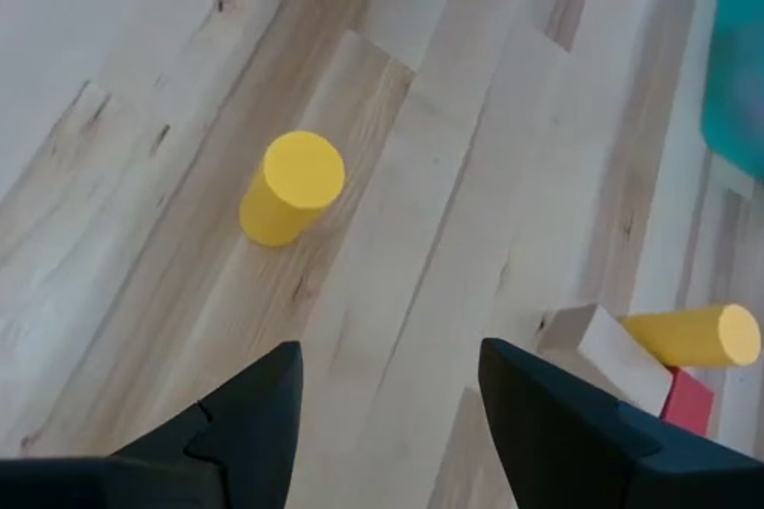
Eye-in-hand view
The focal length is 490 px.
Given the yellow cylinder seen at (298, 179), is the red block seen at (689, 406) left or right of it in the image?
Right
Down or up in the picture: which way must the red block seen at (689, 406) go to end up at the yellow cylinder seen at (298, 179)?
Up
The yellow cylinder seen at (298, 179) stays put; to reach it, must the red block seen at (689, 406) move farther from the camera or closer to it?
Closer
